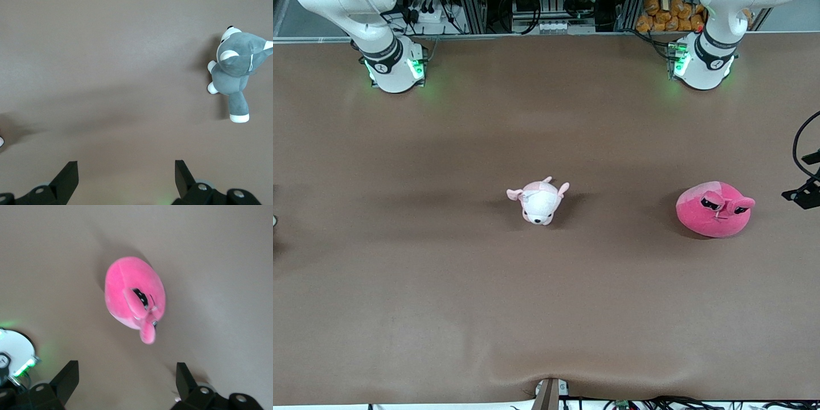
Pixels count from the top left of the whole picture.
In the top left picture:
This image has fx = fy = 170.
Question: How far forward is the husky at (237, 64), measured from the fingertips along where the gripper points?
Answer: 26.3 centimetres

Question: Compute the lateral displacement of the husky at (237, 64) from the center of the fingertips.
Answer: 26.4 centimetres to the right

